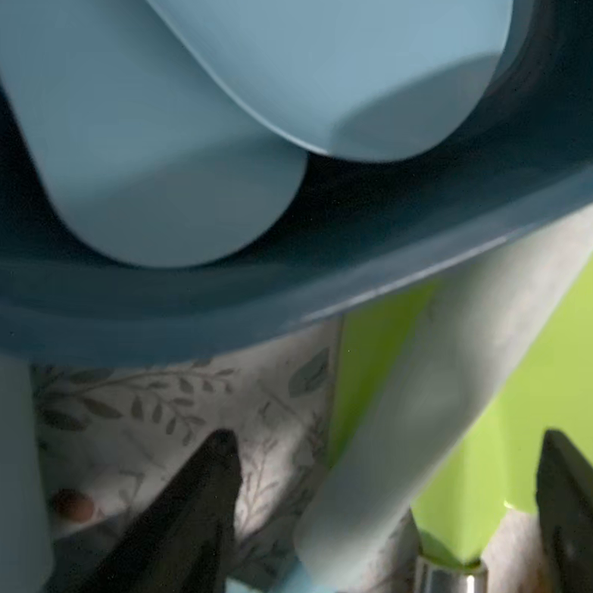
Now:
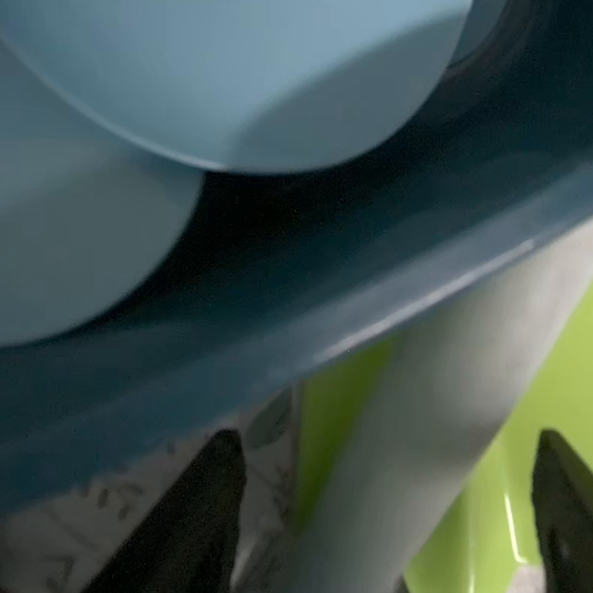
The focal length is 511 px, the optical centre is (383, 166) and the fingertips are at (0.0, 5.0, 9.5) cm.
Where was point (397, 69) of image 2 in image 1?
[448, 90]
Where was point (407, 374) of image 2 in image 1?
[435, 331]
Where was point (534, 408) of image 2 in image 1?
[528, 379]
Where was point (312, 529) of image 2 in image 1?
[341, 464]
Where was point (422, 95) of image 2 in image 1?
[465, 112]
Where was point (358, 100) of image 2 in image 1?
[419, 111]
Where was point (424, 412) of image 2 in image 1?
[447, 361]
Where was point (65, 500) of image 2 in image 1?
[142, 422]
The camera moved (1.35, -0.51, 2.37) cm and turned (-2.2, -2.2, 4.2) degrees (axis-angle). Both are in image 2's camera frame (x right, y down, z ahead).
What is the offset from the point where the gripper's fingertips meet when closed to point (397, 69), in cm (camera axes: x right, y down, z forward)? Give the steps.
In image 1: (448, 90)
Lens distortion: small
Corrected for the turn = (448, 90) rotated by (2.2, 2.2, -4.2) degrees = (462, 64)
Disparity in x = 462 - 397 = 65 px
Pixels from centre = 462 - 383 = 79 px
Depth = (focal length * move right - pixels from centre * move ahead) / disparity = (511 * 1.35 - 79 * 2.37) / 65 = (689.85 - 187.23) / 65 = 502.62 / 65 = 7.7 cm
Right of the camera = (x - centre x) * depth / focal length = (397 - 383) * 7.7 / 511 = 0.2 cm
Down from the camera = (y - centre y) * depth / focal length = (69 - 166) * 7.7 / 511 = -1.5 cm
Offset = (right, down, depth) - fingertips = (0.2, -1.5, 7.7) - (0.0, 5.0, 9.5) = (0.2, -6.5, -1.8) cm
If I closed now, would that point be between the fingertips? no
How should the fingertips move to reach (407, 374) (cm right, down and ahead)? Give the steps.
In image 1: (435, 331)
Lens distortion: small
Corrected for the turn = (435, 331) rotated by (2.2, 2.2, -4.2) degrees = (465, 305)
Disparity in y = 305 - 374 = -69 px
Pixels from centre = 305 - 166 = 139 px
Depth = (focal length * move down - pixels from centre * move ahead) / disparity = (511 * (-0.51) - 139 * 2.37) / (-69) = (-260.61 - 329.43) / (-69) = -590.04 / (-69) = 8.6 cm
Right of the camera ~ 0.4 cm
Down from the camera ~ 3.3 cm
Offset = (right, down, depth) - fingertips = (0.4, 3.3, 8.6) - (0.0, 5.0, 9.5) = (0.4, -1.7, -0.9) cm
If I closed now, would that point be between the fingertips? no
